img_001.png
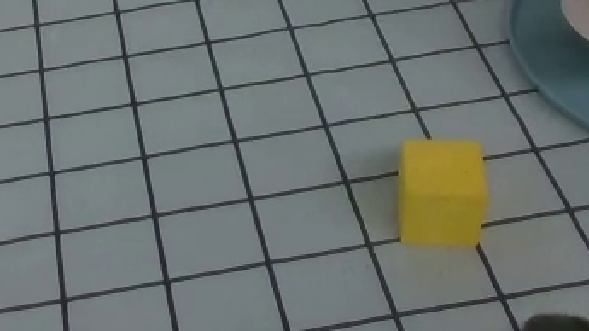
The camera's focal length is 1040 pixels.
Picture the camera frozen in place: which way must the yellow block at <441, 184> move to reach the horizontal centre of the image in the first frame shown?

left

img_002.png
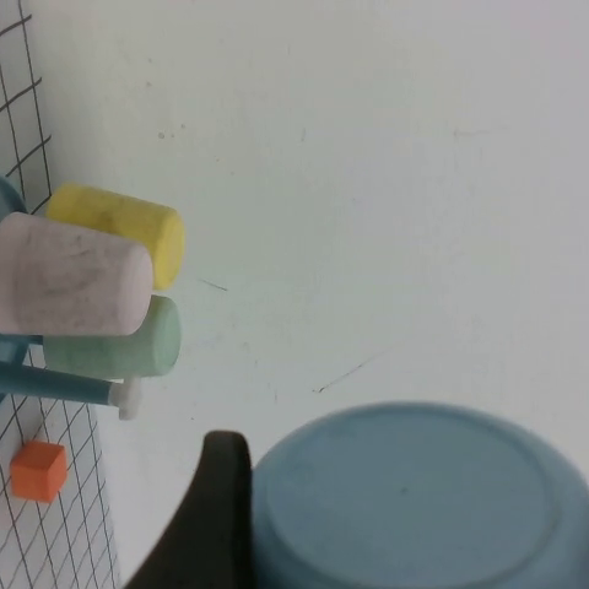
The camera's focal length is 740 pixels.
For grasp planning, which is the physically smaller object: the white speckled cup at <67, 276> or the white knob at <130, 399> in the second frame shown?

white knob

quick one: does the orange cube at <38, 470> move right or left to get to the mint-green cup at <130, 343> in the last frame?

right

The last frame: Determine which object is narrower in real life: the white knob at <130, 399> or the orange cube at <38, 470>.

white knob

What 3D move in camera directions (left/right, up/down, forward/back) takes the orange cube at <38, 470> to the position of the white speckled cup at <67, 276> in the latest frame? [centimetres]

right 6.4; up 16.6; back 21.6

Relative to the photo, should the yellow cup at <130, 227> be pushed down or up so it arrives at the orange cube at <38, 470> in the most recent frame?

down

